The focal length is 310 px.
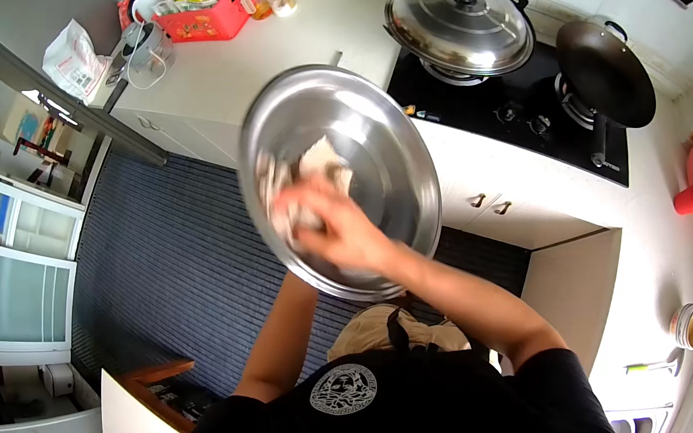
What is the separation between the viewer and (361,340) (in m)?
0.503

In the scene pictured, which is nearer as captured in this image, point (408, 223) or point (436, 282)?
point (436, 282)

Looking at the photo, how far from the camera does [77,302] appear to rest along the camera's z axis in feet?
5.399

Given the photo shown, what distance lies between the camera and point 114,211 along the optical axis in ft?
5.725

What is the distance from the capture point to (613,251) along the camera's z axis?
570 millimetres

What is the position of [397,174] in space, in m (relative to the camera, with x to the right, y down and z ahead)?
(0.080, -0.066, 0.480)

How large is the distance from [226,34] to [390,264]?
0.991 metres

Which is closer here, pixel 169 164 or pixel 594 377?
pixel 594 377

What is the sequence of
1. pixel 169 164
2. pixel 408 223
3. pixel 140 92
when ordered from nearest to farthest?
1. pixel 408 223
2. pixel 140 92
3. pixel 169 164

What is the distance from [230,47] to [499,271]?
58.12 inches

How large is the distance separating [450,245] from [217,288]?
4.078ft

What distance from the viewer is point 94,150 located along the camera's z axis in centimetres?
185.2

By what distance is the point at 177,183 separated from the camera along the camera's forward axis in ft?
5.439

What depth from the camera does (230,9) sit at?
2.642 ft

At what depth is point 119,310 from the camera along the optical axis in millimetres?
1556

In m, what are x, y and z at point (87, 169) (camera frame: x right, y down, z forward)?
(-2.180, -0.366, 1.874)

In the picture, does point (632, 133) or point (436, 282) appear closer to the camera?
point (436, 282)

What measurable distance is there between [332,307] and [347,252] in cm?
119.7

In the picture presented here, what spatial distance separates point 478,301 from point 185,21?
1186mm

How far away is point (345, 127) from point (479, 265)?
3.924ft

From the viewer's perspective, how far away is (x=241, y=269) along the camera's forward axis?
5.111 ft

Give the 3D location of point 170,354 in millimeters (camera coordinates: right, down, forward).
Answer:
(-1059, 834, 1499)

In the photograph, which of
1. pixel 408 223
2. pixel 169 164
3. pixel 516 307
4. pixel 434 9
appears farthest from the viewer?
pixel 169 164
